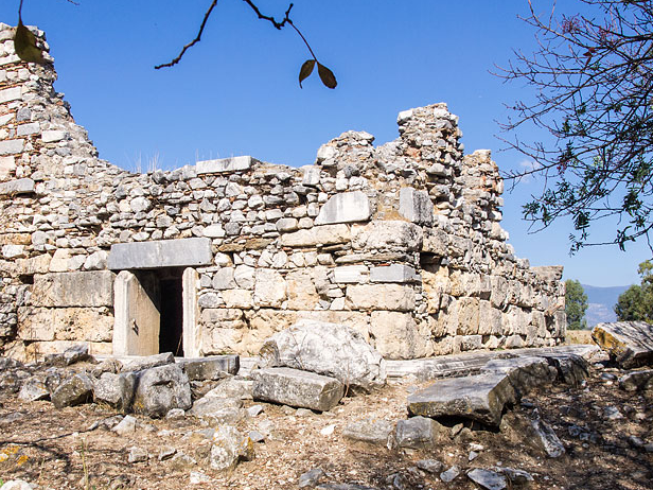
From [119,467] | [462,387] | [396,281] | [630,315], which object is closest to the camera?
[119,467]

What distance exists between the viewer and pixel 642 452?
15.7 feet

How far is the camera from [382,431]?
5.09 m

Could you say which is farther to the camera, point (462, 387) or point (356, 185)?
point (356, 185)

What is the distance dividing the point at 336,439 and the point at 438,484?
1.05m

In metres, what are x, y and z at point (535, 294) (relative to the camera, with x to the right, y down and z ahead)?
(3.80, 0.90, 11.42)

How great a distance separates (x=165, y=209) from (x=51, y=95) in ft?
9.88

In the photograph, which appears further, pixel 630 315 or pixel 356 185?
pixel 630 315

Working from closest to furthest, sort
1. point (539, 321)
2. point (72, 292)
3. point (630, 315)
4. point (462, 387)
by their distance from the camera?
1. point (462, 387)
2. point (72, 292)
3. point (539, 321)
4. point (630, 315)

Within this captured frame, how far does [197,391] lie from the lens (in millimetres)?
6319

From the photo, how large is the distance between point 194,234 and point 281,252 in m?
1.28

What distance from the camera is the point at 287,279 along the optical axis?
766 cm

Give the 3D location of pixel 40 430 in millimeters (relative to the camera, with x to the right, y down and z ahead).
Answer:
(-2434, 1575, 5146)

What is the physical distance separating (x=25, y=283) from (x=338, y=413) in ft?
19.6

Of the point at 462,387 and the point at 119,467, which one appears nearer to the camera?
the point at 119,467

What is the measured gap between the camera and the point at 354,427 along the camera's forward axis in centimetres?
517

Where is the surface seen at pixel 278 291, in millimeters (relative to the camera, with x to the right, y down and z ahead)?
(-599, 572, 7676)

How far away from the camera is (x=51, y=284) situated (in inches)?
351

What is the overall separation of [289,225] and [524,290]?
5044 mm

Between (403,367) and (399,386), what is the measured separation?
0.35 meters

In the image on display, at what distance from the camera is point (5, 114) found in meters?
9.39

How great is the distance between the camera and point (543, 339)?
11.4 meters

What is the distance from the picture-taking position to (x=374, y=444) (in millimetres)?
5001
